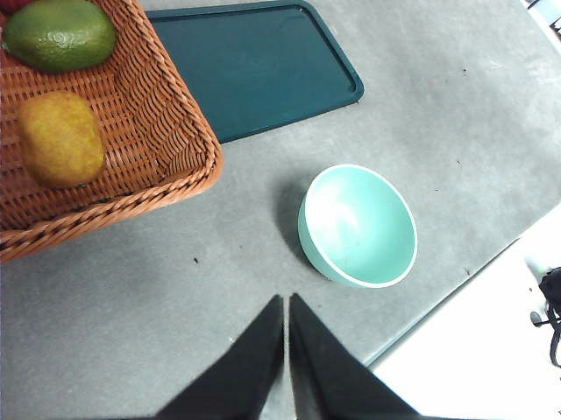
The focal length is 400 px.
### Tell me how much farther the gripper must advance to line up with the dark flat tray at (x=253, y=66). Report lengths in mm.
Approx. 381 mm.

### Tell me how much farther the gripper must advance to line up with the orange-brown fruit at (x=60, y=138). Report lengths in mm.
Approx. 173 mm.

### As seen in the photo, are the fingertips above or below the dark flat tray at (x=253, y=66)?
Below.

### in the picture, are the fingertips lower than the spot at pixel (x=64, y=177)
Yes.

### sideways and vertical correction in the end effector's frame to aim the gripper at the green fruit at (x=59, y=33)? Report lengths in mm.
177 mm to the left / 91 mm up.

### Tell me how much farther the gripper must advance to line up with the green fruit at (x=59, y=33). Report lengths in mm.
Approx. 233 mm.

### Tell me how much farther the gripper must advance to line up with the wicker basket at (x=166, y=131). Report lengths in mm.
Approx. 239 mm.

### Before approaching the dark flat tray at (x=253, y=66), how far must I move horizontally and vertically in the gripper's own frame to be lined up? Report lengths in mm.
39 mm to the left / 67 mm up.

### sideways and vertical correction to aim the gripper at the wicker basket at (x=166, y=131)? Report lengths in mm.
104 mm to the left / 15 mm up.

